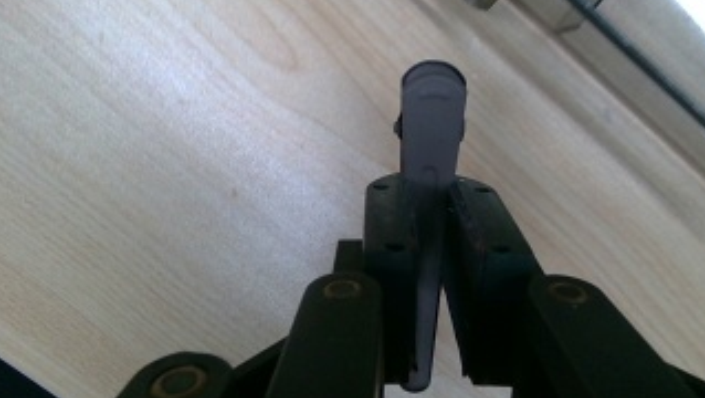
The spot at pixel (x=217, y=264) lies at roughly 14.9 centimetres from the camera.
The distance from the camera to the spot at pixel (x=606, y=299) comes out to 6.7 centimetres.
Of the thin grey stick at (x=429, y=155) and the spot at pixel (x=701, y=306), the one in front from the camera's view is the thin grey stick at (x=429, y=155).
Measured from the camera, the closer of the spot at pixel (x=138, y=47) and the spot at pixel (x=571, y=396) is the spot at pixel (x=571, y=396).
